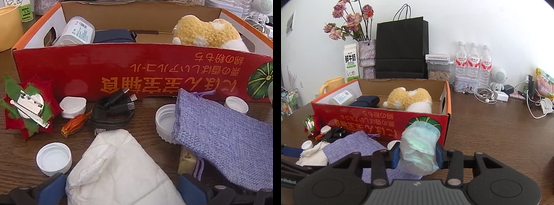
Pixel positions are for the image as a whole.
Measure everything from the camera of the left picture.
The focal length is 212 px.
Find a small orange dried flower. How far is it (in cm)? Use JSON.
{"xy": [76, 124], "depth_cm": 19.1}
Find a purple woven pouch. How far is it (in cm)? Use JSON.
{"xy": [235, 139], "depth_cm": 18.1}
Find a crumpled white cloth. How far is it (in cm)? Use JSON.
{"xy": [121, 182], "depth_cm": 14.2}
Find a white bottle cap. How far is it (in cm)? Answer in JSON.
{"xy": [54, 158], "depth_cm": 16.7}
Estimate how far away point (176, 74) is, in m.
0.205
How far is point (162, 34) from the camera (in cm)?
38.5
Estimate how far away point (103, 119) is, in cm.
19.6
